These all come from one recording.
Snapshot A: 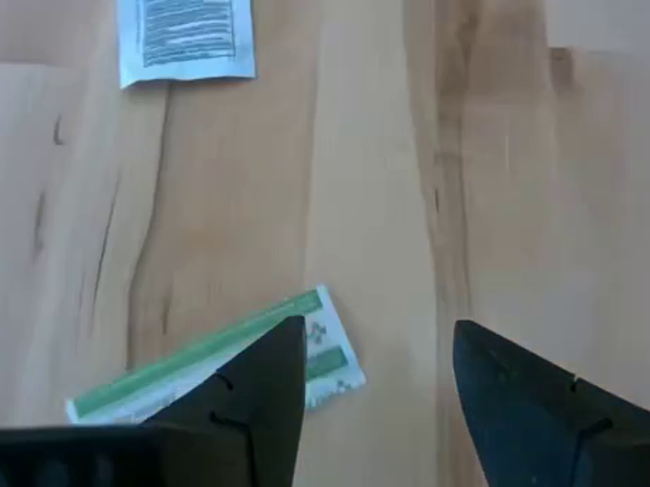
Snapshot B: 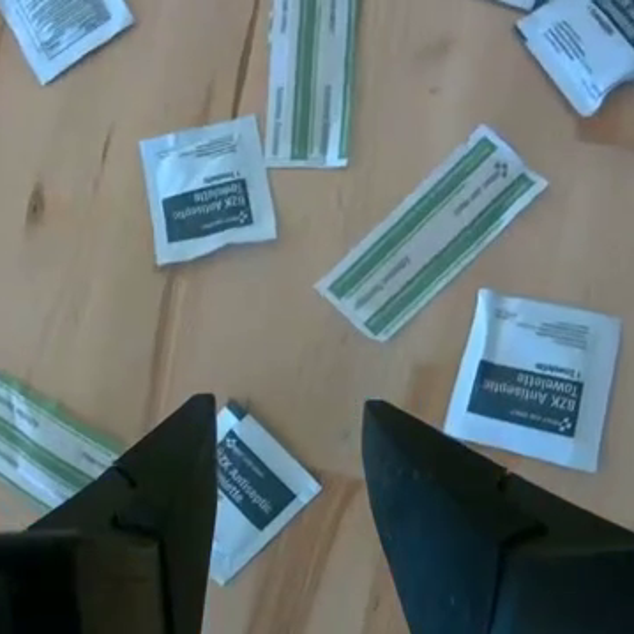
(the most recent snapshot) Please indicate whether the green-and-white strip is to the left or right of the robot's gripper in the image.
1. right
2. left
1
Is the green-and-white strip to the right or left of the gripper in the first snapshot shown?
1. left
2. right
1
